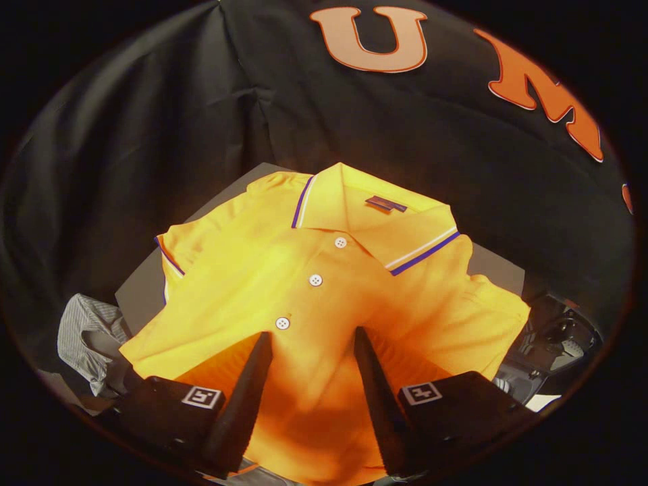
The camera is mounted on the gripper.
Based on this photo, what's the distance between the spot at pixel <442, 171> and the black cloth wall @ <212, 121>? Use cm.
69.5 centimetres
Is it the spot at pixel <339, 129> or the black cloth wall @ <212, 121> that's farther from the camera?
the spot at pixel <339, 129>
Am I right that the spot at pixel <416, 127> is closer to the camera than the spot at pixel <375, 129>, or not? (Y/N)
Y
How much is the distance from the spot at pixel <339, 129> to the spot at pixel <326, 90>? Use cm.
16.5 centimetres
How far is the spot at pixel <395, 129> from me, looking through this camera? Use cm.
52.3 centimetres
